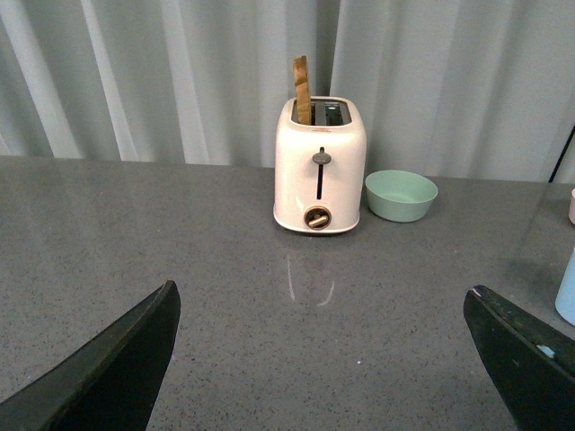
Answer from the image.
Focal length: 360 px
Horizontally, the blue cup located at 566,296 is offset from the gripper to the right.
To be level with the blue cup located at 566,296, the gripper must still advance 0.235 metres.
